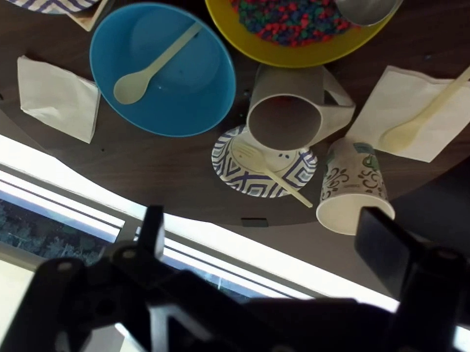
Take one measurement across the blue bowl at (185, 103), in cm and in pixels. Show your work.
Actual span ≈ 17.3 cm
Edges: (96, 29), (229, 109)
Span in pixels = √((229 − 96)² + (109 − 29)²) = 155 px
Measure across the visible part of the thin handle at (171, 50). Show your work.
Actual span ≈ 8.1 cm
Edges: (150, 71), (200, 24)
Span in pixels = √((200 − 150)² + (71 − 24)²) = 69 px
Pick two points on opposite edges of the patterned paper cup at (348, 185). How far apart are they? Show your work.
Actual span ≈ 7.7 cm
Edges: (320, 195), (381, 175)
Span in pixels = √((381 − 320)² + (195 − 175)²) = 64 px
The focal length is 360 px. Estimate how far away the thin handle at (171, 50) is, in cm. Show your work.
Depth = focal length × actual span ÷ span in pixels = 360 × 8.1 ÷ 69 = 42.3 cm
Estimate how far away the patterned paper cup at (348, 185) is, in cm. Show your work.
Depth = focal length × actual span ÷ span in pixels = 360 × 7.7 ÷ 64 = 43.3 cm
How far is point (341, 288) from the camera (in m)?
1.188
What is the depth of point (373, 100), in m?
0.443
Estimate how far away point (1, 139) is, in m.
1.011
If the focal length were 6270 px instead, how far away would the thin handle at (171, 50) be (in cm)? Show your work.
Depth = focal length × actual span ÷ span in pixels = 6270 × 8.1 ÷ 69 = 736.0 cm
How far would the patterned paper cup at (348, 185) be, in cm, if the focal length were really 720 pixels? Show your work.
Depth = focal length × actual span ÷ span in pixels = 720 × 7.7 ÷ 64 = 86.6 cm
